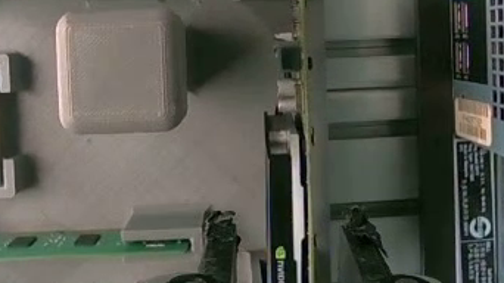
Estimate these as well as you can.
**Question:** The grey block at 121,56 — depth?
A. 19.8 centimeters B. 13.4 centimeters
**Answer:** B

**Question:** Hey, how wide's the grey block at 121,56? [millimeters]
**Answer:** 30 millimeters.

